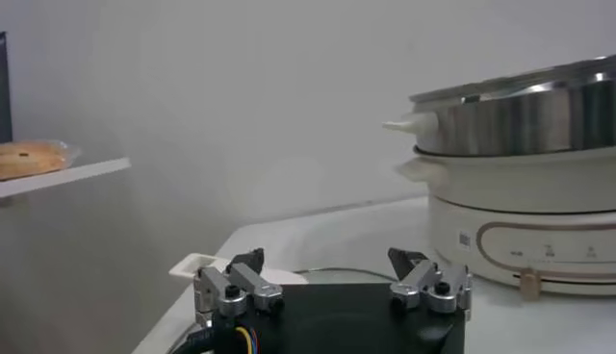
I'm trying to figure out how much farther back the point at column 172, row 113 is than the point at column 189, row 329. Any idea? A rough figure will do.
Around 372 mm

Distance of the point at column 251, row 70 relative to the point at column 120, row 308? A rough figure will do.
Around 765 mm

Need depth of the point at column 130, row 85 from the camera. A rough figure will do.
Around 759 mm

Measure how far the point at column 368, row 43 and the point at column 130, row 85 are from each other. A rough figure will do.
Around 566 mm

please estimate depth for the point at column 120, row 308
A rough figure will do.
Around 908 mm

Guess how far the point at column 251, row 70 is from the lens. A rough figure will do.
Around 718 mm

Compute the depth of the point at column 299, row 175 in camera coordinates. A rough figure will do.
Around 756 mm

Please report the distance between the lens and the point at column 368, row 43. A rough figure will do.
Around 676 mm

